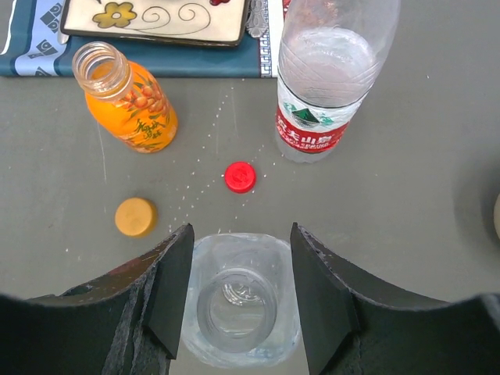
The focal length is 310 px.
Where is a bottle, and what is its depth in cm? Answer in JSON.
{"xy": [336, 41], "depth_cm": 15.6}
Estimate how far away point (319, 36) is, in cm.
15.9
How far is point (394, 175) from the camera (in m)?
0.31
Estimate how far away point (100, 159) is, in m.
0.33
